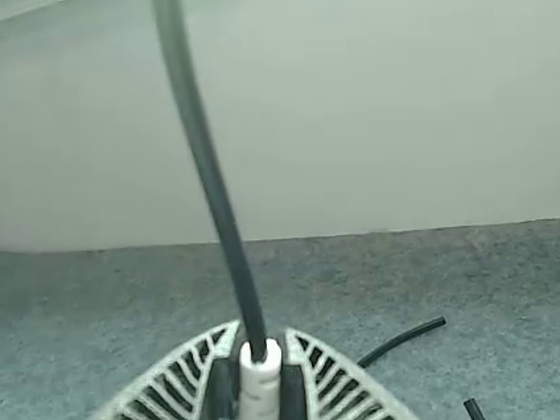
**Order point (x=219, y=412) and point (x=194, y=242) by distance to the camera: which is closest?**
Point (x=219, y=412)

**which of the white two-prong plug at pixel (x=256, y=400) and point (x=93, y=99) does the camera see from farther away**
Point (x=93, y=99)

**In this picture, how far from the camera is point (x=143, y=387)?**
Roughly 9.7 cm

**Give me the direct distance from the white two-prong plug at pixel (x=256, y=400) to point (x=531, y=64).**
Roughly 34.6 cm

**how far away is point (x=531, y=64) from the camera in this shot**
Roughly 38.5 cm

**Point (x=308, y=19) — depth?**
Roughly 42.9 cm

